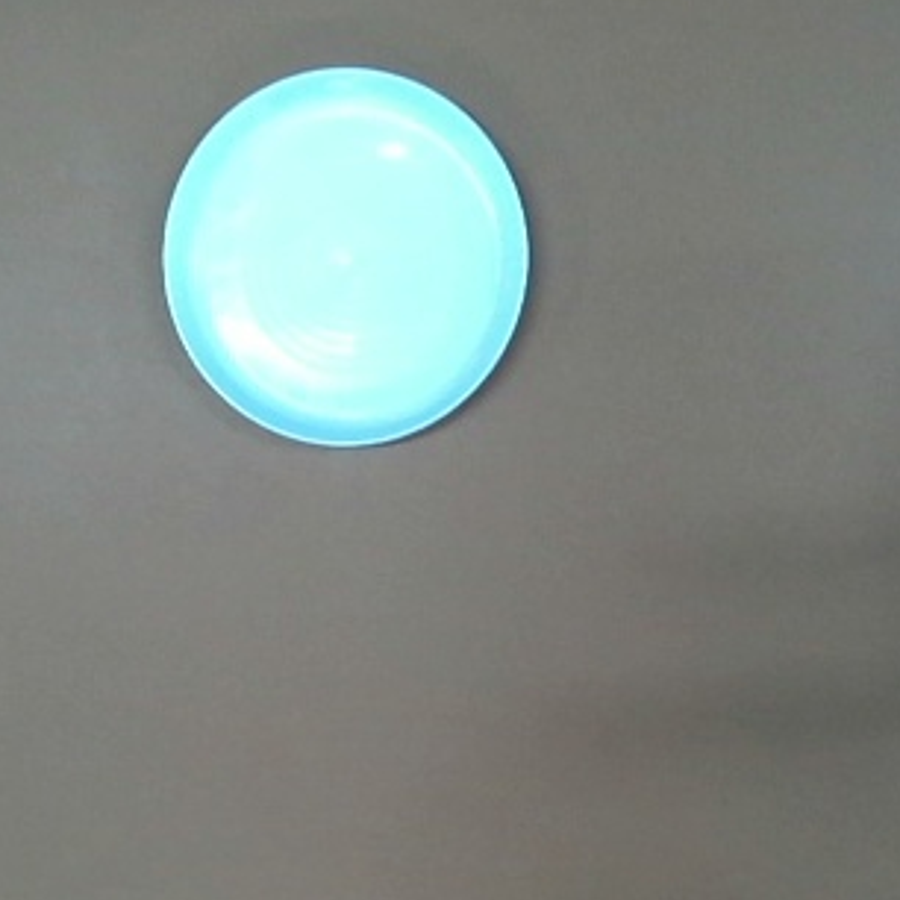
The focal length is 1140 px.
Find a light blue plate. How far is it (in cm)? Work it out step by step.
Position in the image: (345, 225)
Endpoints: (347, 69), (347, 445)
Apparent size = 445 - 69 = 376 px
Actual size: about 18.6 cm
Depth = focal length * actual size / apparent size = 1140 * 18.6 / 376 = 56.4 cm
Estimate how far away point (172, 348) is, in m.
0.604
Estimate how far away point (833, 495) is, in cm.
59.4
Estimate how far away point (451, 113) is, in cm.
56.3
